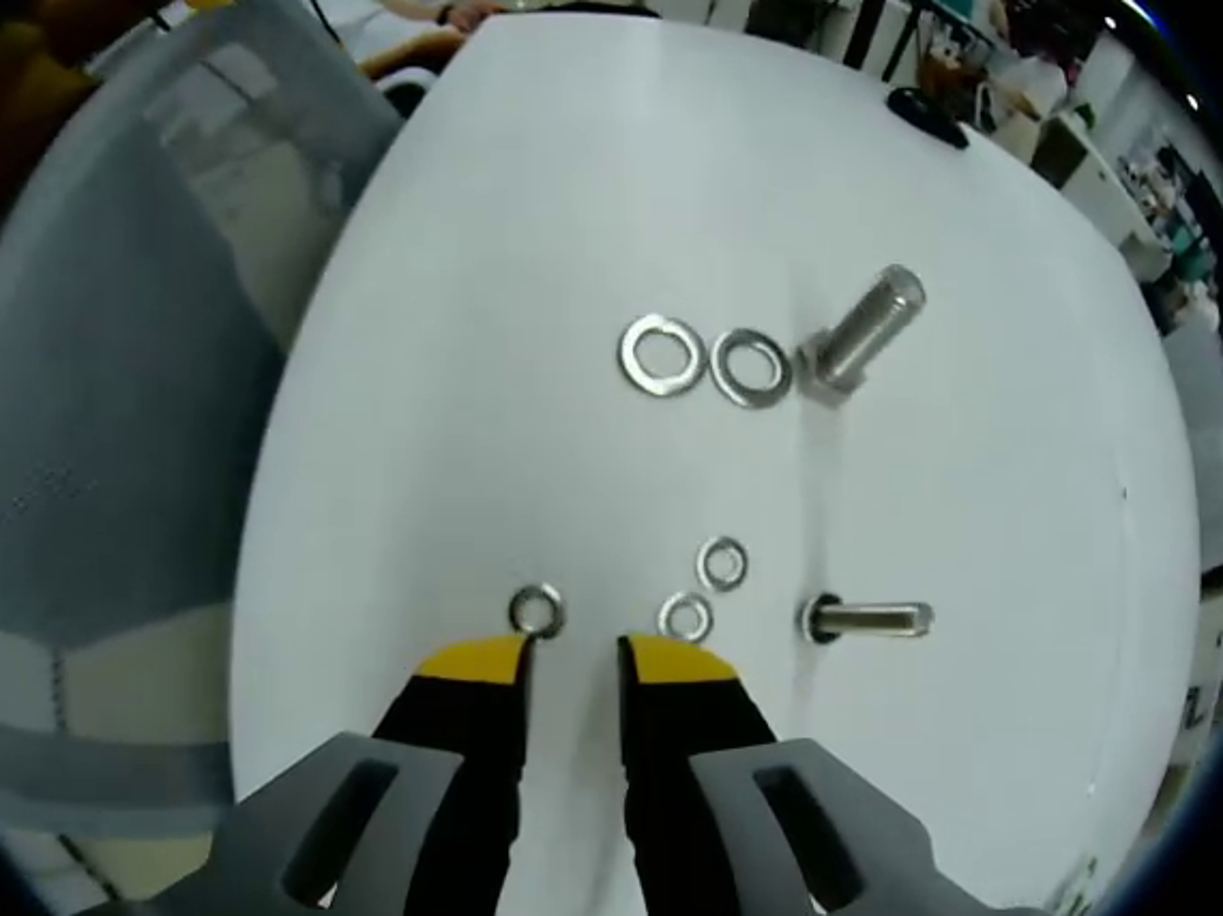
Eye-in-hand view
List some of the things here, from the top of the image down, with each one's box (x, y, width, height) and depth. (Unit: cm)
silver metal bolt: [800, 266, 127, 137]; 15.0 cm
silver metal washer: [618, 313, 90, 84]; 17.0 cm
silver metal washer: [710, 328, 84, 82]; 17.6 cm
silver metal washer: [695, 536, 54, 56]; 14.7 cm
silver metal washer: [509, 583, 57, 56]; 14.5 cm
silver metal washer: [657, 592, 55, 52]; 14.2 cm
silver metal bolt: [800, 594, 133, 50]; 12.9 cm

